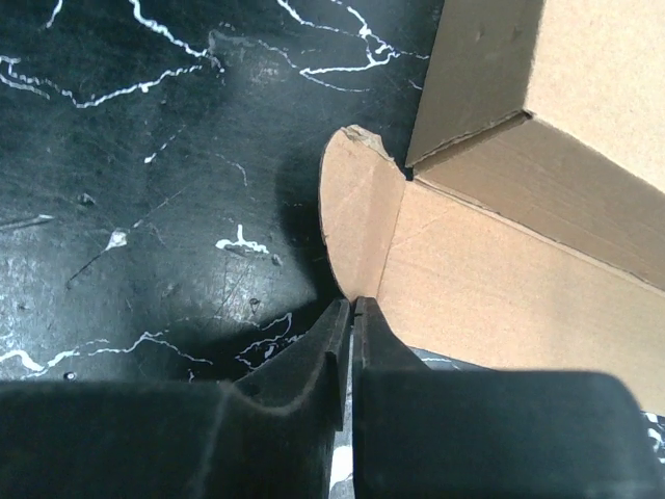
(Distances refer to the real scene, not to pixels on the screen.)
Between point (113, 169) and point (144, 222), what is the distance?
1.7 cm

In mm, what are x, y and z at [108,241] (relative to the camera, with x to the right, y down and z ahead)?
(-62, -2, 132)

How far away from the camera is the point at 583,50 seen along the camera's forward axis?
119mm

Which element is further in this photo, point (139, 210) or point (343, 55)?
point (343, 55)

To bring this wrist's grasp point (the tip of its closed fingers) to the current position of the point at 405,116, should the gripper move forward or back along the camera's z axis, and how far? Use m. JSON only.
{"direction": "forward", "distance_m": 0.022}

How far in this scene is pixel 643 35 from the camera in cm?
13.0

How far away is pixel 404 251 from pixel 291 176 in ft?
0.154

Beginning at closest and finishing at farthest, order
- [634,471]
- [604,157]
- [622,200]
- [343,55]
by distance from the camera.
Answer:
[634,471]
[604,157]
[622,200]
[343,55]

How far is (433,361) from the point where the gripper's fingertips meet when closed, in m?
0.040

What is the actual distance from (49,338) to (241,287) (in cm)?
5.1

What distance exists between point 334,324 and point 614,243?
0.437 feet

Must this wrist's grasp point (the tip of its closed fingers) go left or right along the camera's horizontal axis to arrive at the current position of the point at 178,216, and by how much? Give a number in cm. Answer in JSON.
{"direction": "left", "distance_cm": 5.2}

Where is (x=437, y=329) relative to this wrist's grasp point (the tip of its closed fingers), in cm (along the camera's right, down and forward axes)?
(3.2, 1.0, 1.2)

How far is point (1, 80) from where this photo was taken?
4.98 inches

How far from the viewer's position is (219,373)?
5.47 inches

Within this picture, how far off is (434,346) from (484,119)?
0.264ft

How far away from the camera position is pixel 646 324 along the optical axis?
20.9 cm

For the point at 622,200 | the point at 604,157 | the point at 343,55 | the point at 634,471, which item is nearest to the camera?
the point at 634,471

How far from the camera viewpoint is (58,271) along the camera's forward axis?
127mm

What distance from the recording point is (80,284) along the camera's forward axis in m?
0.128

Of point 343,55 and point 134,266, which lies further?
point 343,55

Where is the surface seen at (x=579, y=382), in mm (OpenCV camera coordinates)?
(18, 10, 32)

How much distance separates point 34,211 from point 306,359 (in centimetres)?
8.7

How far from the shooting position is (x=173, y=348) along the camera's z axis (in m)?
0.135

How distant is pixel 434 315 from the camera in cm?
16.1

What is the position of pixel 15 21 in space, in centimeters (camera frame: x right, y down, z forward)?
(-8.5, -6.1, 12.9)
